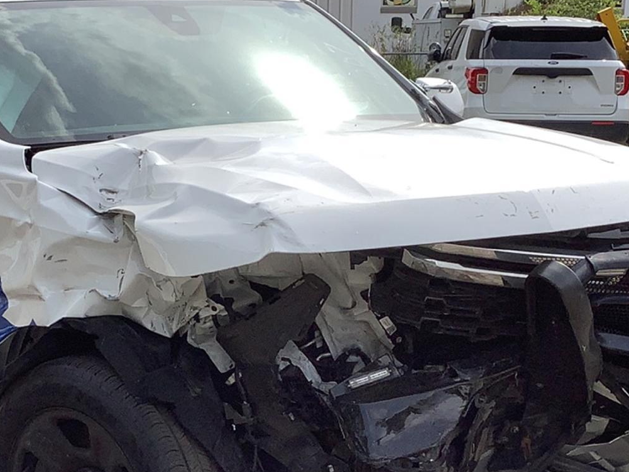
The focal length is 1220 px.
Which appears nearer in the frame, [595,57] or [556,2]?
[595,57]

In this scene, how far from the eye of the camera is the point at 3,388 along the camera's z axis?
11.6 feet

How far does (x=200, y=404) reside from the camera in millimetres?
3154

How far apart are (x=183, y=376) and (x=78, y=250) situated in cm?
44

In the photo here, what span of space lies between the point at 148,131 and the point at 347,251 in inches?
43.8

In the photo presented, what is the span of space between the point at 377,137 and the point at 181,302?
3.04 ft

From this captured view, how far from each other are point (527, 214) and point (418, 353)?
18.0 inches

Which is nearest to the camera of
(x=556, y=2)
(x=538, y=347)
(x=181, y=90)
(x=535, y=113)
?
(x=538, y=347)

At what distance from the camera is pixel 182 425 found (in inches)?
124

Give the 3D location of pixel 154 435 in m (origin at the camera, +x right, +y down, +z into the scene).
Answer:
(-0.42, 0.52, 3.12)

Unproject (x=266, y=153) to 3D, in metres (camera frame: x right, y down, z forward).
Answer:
(-0.14, -0.23, 3.46)

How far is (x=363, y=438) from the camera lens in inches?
117

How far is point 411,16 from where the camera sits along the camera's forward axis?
30330 mm

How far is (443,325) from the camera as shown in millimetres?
3130

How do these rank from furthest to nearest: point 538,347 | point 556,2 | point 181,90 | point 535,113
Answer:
point 556,2, point 535,113, point 181,90, point 538,347

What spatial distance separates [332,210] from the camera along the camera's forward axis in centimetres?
295

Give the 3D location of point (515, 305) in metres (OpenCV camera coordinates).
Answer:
(0.51, 0.18, 3.11)

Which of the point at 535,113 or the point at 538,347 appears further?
the point at 535,113

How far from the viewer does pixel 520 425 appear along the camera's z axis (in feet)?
10.3

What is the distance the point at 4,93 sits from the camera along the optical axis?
382cm

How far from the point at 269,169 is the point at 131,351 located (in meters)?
0.61

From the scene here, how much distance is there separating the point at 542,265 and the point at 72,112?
164 cm
